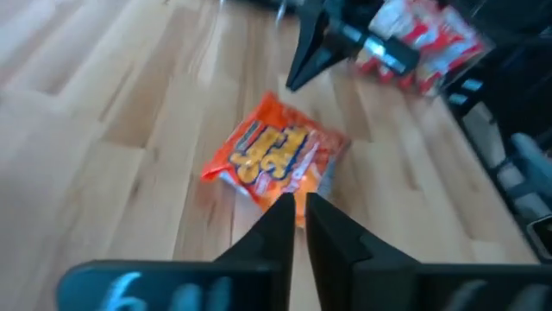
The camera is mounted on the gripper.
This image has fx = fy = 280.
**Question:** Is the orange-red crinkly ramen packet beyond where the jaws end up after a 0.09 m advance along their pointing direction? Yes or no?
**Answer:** Yes.

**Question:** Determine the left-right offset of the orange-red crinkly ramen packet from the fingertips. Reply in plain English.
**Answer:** From here, 0.010 m left.

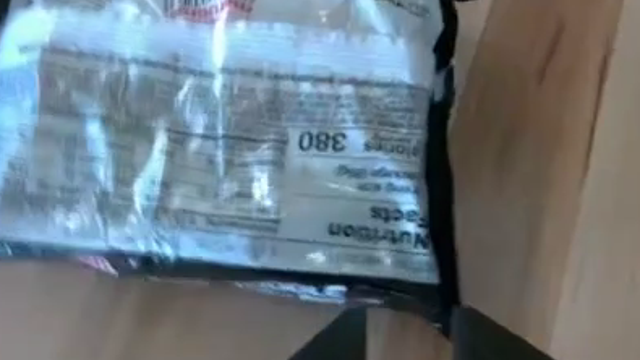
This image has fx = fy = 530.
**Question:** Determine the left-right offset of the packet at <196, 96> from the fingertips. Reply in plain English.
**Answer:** From here, 0.054 m left.

